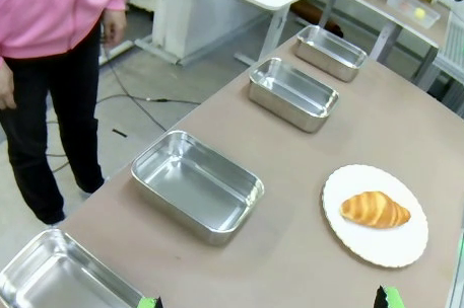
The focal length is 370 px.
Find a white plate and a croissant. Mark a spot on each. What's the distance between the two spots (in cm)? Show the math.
White plate: pixel (389, 247), depth ≈ 61.3 cm
Croissant: pixel (371, 209), depth ≈ 61.1 cm
Gap in the image plane ≈ 7.8 cm
Depth gap = 61.3 - 61.1 = 0.2 cm
Distance = √(gap in the image plane² + depth gap²) = √(7.8² + 0.2²) = 7.8 cm
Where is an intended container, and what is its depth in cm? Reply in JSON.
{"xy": [208, 194], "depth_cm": 58.8}
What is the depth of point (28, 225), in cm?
140.2
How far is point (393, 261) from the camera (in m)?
0.591
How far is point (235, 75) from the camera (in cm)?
226.8
